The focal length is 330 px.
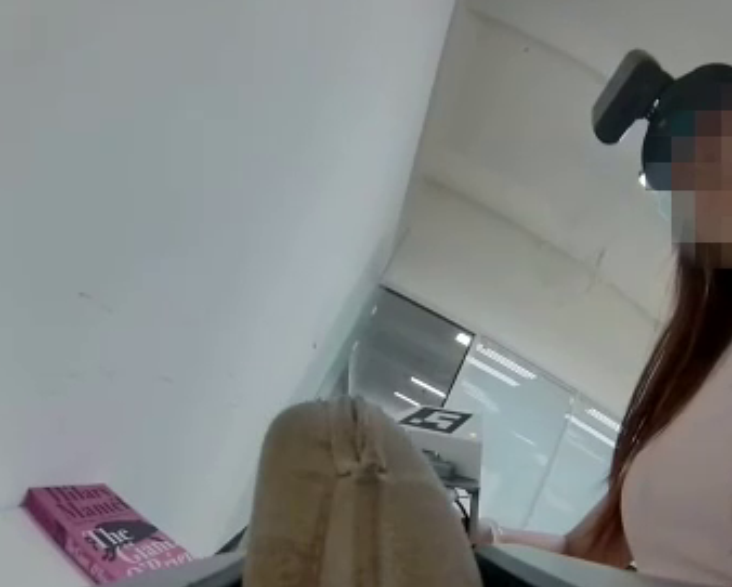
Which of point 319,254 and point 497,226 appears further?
point 497,226

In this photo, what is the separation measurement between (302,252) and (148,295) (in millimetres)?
624

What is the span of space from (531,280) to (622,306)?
0.99m

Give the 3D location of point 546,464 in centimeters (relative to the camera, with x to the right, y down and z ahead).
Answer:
(191.0, 168.2, 277.8)

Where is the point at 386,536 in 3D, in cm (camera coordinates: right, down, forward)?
(0.5, 6.2, 6.8)

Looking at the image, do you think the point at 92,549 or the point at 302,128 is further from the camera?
the point at 302,128

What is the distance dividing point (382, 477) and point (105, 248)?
0.47 m

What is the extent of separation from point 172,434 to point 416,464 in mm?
827

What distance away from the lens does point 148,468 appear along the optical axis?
0.61m

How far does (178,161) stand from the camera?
0.45 metres

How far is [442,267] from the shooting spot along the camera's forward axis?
2984mm

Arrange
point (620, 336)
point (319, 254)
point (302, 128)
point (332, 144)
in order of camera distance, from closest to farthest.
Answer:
1. point (302, 128)
2. point (332, 144)
3. point (319, 254)
4. point (620, 336)

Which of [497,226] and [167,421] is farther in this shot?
[497,226]

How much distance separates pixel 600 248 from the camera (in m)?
2.58

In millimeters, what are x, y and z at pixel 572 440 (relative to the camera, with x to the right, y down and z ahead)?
(2144, 1395, 2741)

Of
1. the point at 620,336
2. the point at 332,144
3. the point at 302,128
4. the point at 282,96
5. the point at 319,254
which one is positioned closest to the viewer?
the point at 282,96

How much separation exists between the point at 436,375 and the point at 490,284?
1017 mm

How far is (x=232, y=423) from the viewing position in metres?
1.07

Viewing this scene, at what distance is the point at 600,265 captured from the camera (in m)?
2.72

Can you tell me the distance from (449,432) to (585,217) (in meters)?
2.92

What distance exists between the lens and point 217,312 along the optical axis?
0.74 meters

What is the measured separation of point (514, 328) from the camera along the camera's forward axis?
2905 mm

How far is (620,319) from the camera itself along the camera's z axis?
2734 millimetres
